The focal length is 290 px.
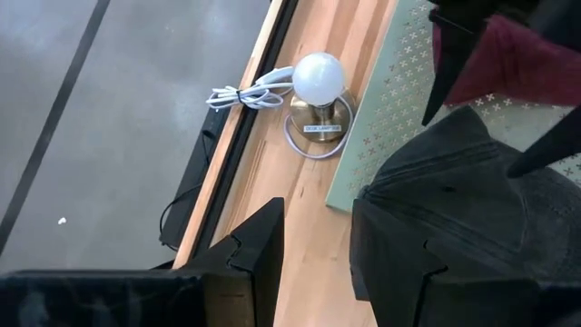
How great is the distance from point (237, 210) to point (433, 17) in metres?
0.36

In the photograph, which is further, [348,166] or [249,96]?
[249,96]

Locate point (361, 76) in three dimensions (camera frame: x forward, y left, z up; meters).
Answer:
(0.451, -0.107, 0.137)

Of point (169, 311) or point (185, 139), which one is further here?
point (185, 139)

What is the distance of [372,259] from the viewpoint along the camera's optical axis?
85mm

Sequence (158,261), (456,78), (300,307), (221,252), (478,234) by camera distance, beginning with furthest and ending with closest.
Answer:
1. (158,261)
2. (300,307)
3. (478,234)
4. (456,78)
5. (221,252)

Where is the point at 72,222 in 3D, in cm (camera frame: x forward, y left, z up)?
(136.2, 103.3, -26.7)

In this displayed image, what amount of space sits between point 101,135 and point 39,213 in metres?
0.47

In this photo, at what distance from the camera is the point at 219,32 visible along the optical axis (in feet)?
4.58

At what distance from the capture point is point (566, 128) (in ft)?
0.55

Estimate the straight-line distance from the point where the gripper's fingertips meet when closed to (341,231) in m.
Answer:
0.33

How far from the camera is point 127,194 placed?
52.96 inches

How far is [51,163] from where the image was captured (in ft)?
4.65

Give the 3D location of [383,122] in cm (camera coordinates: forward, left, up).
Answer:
(29.1, -9.0, 4.3)

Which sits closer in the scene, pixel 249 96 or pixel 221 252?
pixel 221 252

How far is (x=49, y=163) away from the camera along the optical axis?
1.42 meters

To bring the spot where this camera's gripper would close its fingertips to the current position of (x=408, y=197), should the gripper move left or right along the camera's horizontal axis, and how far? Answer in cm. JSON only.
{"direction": "right", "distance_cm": 8.6}

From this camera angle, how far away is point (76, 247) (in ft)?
4.40

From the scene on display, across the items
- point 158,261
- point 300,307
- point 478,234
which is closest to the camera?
point 478,234

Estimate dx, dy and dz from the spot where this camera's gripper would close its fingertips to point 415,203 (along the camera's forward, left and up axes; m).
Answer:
(0.133, -0.092, -0.012)

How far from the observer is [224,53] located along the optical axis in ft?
4.52

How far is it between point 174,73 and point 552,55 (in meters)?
1.44

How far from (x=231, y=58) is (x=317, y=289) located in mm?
1212

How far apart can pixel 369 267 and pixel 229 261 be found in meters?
0.05

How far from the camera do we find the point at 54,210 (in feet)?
4.53

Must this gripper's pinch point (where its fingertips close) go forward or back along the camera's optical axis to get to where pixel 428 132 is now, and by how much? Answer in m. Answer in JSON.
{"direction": "forward", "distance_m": 0.124}

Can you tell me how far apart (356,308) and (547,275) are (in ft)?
0.77
